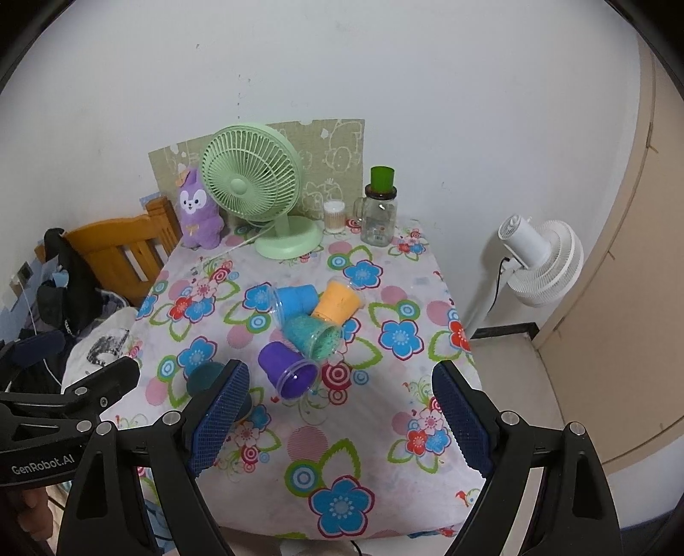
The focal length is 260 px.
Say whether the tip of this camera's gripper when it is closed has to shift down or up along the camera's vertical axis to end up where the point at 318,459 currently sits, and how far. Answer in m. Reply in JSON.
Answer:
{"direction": "down", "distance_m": 0.197}

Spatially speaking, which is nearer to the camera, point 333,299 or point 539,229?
point 333,299

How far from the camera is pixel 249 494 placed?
271 mm

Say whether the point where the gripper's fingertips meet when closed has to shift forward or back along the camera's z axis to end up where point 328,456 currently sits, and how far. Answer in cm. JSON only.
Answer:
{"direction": "forward", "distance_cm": 18.7}

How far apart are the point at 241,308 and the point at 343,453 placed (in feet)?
1.110

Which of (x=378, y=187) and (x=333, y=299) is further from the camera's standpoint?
(x=378, y=187)

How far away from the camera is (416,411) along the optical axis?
35.9 cm

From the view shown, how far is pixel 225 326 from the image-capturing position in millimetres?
477

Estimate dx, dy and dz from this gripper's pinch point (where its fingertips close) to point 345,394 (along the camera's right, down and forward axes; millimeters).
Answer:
(8, 120, 255)

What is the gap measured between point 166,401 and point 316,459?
0.280 meters

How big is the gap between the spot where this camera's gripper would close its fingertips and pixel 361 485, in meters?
0.274

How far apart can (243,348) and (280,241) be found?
0.291m

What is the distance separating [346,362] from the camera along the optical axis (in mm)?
423

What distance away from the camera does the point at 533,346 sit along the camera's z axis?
1.206 metres

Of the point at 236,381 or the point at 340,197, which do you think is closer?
the point at 236,381

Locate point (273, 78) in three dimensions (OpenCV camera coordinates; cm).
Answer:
(-15.2, -49.2, 44.2)

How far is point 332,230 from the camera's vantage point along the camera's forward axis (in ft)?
2.227

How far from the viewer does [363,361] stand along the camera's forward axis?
16.66 inches

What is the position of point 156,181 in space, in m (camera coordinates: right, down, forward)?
(-0.542, -0.328, 0.588)

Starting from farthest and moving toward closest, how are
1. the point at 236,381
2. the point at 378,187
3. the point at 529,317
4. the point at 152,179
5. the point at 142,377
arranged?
1. the point at 529,317
2. the point at 152,179
3. the point at 378,187
4. the point at 142,377
5. the point at 236,381

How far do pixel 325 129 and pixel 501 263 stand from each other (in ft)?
2.016

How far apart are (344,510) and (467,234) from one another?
2.682 ft

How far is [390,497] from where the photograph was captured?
0.886 feet

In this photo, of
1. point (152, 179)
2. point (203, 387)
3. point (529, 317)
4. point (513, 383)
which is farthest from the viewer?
point (529, 317)

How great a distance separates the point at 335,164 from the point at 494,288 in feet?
2.050

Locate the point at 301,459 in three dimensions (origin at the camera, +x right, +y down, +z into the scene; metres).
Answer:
(-0.054, 0.234, 0.313)

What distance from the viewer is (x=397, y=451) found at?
1.042ft
